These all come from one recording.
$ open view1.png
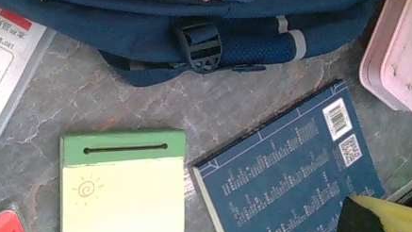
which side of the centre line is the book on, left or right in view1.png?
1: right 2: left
1

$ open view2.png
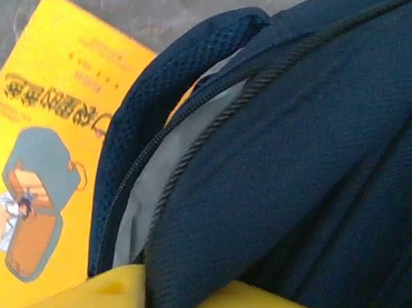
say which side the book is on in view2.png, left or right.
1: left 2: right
1

